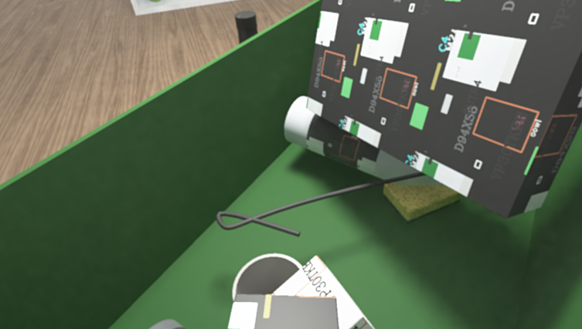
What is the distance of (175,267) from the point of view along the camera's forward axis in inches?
17.85

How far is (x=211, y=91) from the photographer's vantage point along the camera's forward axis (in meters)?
0.412

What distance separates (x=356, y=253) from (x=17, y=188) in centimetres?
35.7

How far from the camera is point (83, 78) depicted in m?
0.884

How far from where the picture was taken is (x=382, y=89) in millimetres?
357

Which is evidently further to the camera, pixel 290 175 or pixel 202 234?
pixel 290 175

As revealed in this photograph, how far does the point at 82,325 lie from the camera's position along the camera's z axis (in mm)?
368

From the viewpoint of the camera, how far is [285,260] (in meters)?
0.366

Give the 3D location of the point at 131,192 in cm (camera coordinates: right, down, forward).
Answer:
(-16.5, 2.9, 36.3)

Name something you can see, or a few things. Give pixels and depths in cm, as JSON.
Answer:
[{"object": "sponge", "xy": [419, 199], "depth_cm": 47.3}]

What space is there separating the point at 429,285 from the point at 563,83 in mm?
274

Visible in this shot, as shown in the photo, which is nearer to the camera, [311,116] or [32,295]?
[32,295]

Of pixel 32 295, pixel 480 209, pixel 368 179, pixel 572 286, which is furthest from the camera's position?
pixel 368 179

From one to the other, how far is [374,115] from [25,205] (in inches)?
12.83

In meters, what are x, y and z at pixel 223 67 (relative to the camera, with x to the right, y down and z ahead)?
(-0.080, -0.117, 0.416)

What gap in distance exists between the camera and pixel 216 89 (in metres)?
0.418

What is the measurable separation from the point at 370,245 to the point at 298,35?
1.077 ft

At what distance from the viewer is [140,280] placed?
0.418 metres
